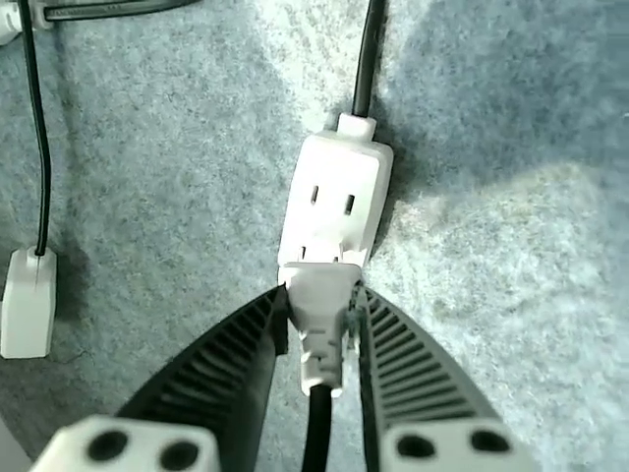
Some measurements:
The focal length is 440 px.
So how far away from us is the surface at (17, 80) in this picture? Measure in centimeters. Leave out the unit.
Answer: 18.6
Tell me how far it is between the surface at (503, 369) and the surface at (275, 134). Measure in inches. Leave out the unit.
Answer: 4.6
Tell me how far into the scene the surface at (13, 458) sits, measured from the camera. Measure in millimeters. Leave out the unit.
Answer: 295
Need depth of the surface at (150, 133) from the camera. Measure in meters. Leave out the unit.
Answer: 0.173
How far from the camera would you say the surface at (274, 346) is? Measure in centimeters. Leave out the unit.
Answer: 11.1
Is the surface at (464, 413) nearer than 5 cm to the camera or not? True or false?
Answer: False
